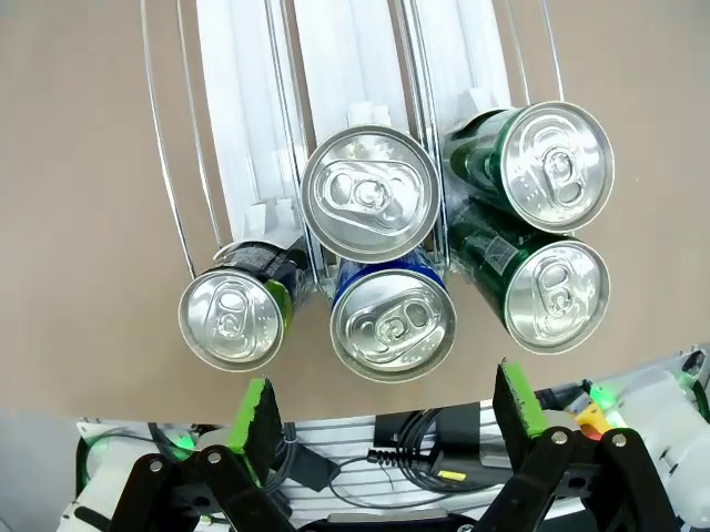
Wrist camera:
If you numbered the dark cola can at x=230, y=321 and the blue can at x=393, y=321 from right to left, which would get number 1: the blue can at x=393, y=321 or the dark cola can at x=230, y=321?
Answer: The blue can.
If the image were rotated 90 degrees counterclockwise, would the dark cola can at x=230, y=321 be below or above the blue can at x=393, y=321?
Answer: Below.
